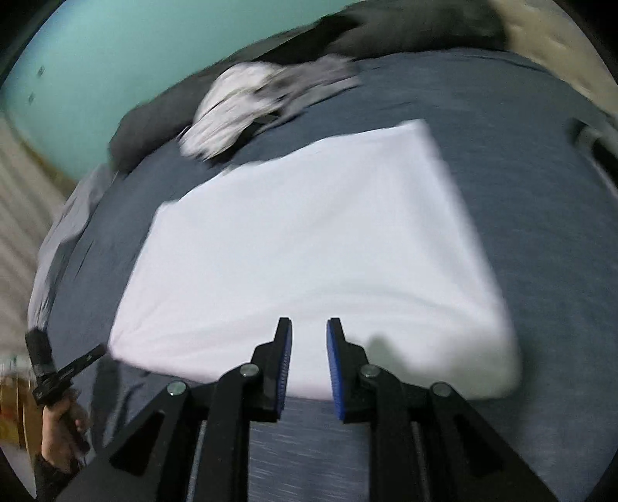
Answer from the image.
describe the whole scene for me A white cloth is spread out on a dark grey-blue fabric surface that looks like a bed, with a crumpled white and grey cloth behind it near a dark padded edge. Two black gripper fingers reach in from the bottom, and a hand holding a black device is visible at the lower left. There's a teal wall at the back and a pale curtain-like fabric on the left.
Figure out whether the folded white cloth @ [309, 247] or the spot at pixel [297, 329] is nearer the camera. spot at pixel [297, 329]
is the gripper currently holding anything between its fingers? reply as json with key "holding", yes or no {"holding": "no"}
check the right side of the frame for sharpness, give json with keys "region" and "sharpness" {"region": "right side", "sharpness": "blurry"}
